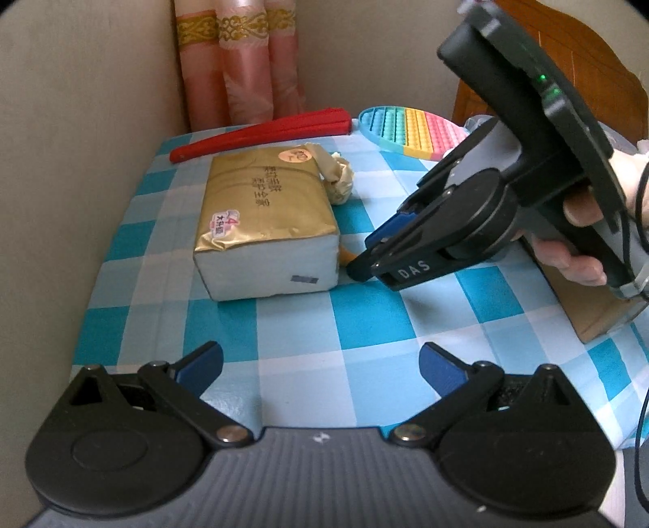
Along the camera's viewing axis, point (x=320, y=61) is 36.3 inches out.
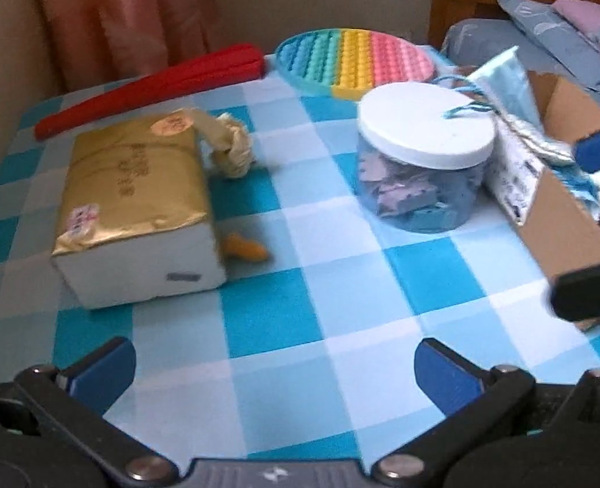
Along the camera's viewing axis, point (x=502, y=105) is 12.9 inches out.
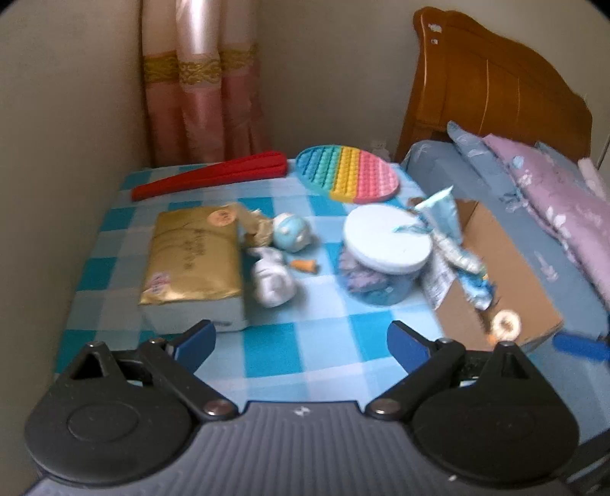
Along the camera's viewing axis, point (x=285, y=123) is 44.2 inches out.
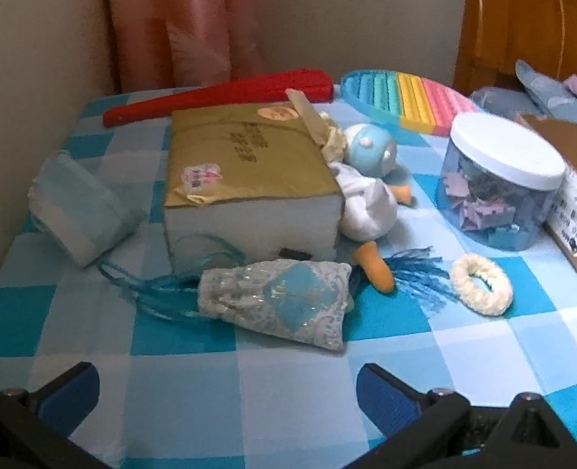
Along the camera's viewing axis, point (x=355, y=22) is 43.7 inches out.
